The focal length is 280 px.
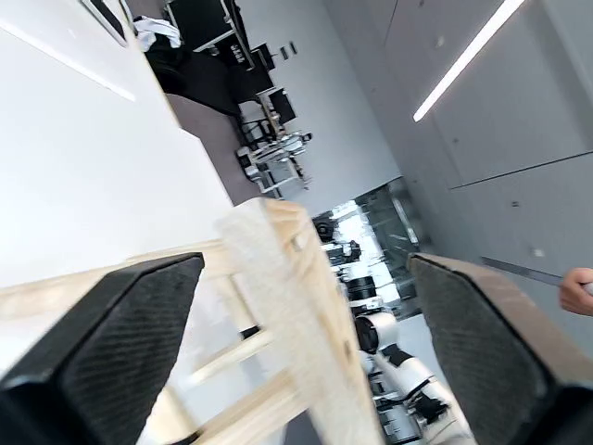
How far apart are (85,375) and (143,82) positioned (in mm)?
756

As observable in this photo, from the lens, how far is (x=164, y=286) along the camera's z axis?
76 millimetres

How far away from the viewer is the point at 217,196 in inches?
28.98

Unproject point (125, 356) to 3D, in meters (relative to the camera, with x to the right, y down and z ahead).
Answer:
(-0.038, 0.025, 0.061)

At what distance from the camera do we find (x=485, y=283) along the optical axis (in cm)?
6.5

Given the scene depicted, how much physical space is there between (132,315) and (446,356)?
0.263 feet

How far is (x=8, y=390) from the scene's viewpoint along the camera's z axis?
41mm

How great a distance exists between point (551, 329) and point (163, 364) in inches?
3.53

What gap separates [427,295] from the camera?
8.7 cm

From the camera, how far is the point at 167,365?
0.256ft

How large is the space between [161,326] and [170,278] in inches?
0.51

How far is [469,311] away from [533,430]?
0.94 inches

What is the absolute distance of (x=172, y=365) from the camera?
8.1 cm

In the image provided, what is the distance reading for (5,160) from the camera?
0.841 feet

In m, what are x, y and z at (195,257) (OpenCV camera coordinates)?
(-0.037, 0.005, 0.096)

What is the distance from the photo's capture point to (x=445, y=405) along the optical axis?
0.409 m

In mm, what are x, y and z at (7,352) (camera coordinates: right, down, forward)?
(-204, 77, 190)
